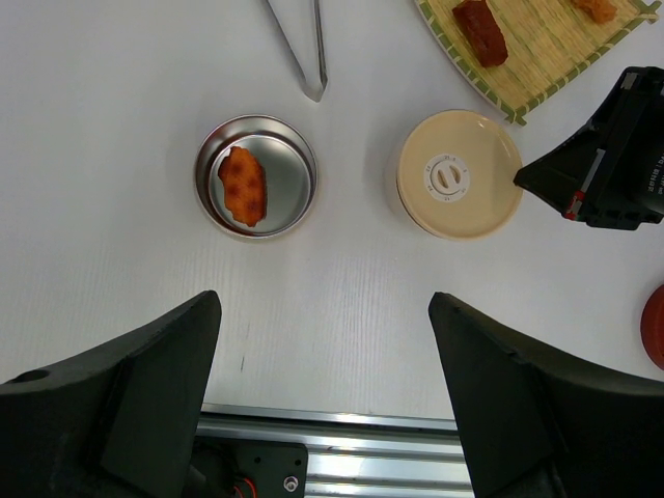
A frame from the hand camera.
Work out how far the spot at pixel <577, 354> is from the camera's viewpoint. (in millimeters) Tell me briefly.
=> Seen from the camera, the spot at pixel <577, 354> lies at a depth of 444 millimeters.
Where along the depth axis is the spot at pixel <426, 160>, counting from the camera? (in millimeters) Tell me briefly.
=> The camera is separated from the spot at pixel <426, 160> by 354 millimeters.
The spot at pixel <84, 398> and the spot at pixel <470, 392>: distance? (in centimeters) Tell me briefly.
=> Between the spot at pixel <84, 398> and the spot at pixel <470, 392>, the distance is 9.4 centimeters.
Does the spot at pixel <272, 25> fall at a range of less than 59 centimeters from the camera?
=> yes
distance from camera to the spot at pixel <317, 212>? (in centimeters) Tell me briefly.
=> Along the camera's viewing axis, the spot at pixel <317, 212> is 41.2 centimeters out.
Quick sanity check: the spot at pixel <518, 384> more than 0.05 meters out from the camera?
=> yes
